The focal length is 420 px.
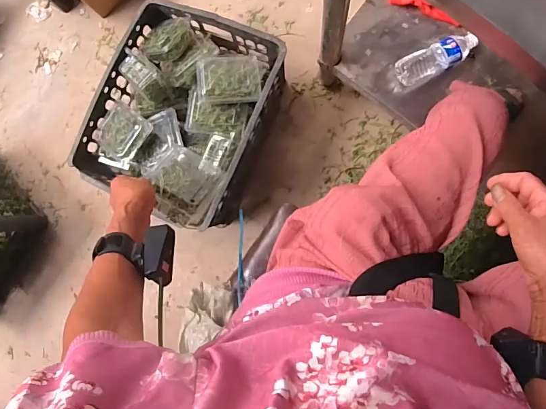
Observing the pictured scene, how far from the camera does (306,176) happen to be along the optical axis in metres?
1.076

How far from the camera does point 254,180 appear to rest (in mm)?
1108

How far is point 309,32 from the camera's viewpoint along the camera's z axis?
110.7cm

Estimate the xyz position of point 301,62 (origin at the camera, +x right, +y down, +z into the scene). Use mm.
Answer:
(80, -397, 1120)

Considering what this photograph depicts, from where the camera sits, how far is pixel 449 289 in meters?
0.388

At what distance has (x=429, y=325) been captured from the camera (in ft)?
0.944

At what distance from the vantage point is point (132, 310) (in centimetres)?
40.5

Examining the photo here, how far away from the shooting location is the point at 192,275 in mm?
1130

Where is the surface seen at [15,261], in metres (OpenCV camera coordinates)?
(-0.817, 0.198, 1.147)

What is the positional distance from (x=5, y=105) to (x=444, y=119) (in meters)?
1.338

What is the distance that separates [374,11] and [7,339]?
152.2 centimetres

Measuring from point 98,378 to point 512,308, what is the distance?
0.395 meters

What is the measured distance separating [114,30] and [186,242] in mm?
698

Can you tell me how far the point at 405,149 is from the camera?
1.587 ft

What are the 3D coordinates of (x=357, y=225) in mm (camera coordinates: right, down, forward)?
(82, 21, 401)

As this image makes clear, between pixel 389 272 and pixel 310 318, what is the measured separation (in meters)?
0.098

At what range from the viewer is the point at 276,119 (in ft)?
3.653
